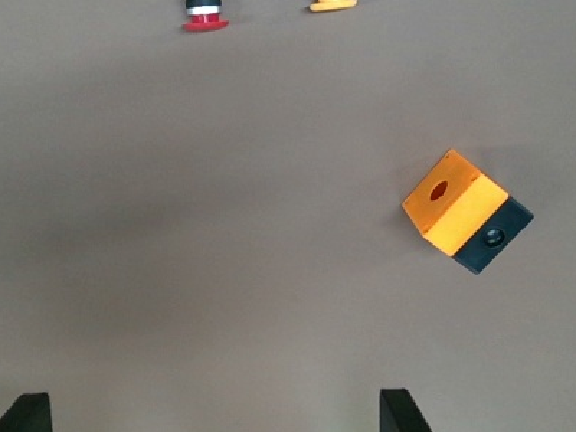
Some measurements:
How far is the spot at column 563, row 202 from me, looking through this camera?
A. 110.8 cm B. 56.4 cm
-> B. 56.4 cm
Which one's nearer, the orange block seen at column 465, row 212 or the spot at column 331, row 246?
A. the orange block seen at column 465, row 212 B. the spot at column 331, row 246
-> A. the orange block seen at column 465, row 212
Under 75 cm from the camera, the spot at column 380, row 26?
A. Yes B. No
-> A. Yes
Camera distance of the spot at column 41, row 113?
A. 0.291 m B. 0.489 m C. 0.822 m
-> B. 0.489 m
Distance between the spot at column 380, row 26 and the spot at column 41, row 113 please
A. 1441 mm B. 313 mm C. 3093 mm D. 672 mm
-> B. 313 mm
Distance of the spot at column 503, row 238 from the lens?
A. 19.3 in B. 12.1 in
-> A. 19.3 in
